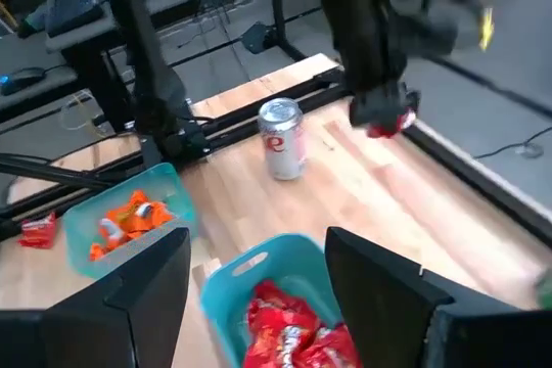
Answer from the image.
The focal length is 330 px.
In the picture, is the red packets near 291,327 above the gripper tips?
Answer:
no
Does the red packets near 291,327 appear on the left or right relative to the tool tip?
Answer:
right
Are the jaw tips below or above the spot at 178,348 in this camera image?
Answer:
above
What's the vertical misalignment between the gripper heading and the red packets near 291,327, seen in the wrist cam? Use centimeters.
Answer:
down 20.6 cm
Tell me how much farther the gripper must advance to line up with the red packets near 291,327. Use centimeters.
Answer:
~17.5 cm
